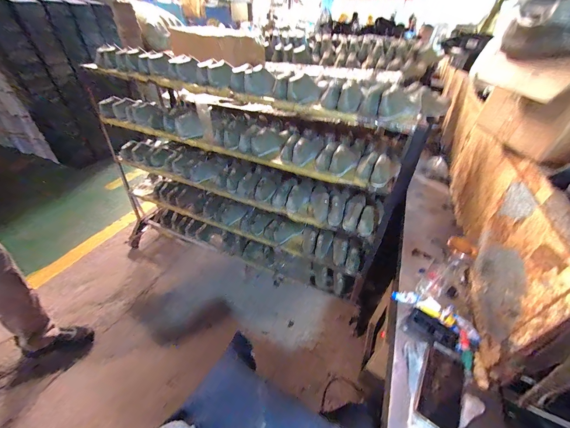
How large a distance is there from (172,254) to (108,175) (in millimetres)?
1273

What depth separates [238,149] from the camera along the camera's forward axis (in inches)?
40.88

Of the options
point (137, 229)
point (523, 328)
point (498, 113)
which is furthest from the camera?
point (137, 229)

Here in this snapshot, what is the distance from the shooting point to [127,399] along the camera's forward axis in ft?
3.38

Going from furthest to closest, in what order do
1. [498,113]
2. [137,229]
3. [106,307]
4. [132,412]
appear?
[137,229]
[106,307]
[132,412]
[498,113]

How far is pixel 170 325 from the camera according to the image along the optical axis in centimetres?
127.0

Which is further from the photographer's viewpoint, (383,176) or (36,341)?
(36,341)

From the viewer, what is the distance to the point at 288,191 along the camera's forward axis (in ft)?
3.64

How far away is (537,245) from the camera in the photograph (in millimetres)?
526

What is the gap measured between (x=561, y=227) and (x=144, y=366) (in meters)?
1.50

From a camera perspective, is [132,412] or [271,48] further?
[271,48]

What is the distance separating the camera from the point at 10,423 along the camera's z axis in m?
0.95

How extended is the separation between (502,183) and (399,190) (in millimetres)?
374

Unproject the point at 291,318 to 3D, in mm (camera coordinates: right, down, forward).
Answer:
(33, 557, 1326)

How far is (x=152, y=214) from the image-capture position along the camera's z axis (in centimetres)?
166.1

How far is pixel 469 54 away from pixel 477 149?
50.26 inches

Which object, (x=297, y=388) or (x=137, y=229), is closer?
(x=297, y=388)

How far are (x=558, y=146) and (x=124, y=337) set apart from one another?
5.728 feet

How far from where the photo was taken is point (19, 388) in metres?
1.02

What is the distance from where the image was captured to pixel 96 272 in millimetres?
1496

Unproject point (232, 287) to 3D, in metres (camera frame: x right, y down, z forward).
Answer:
(-0.304, 0.428, 1.433)

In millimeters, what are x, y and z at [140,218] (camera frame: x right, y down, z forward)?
(-974, 33, 1664)

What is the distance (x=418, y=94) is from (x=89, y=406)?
1789 mm
